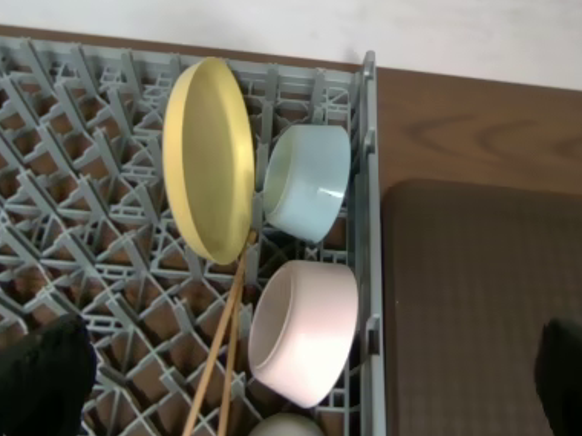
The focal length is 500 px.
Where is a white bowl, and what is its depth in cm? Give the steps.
Location: (302, 328)
Edges: (282, 395), (323, 264)
Apparent size = √((323 - 282)² + (395 - 264)²) = 137 px
Real size ≈ 10.4 cm
Depth = focal length × real size / apparent size = 500 × 10.4 / 137 = 38.0 cm
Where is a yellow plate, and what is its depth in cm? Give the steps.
Location: (207, 143)
Edges: (208, 58), (208, 257)
Apparent size = 257 - 58 = 199 px
Real size ≈ 17.2 cm
Depth = focal length × real size / apparent size = 500 × 17.2 / 199 = 43.2 cm
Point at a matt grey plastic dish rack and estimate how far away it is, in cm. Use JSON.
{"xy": [0, 230], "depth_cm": 48.2}
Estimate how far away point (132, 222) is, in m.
0.522
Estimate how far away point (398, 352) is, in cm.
48.6
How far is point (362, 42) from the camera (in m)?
0.648
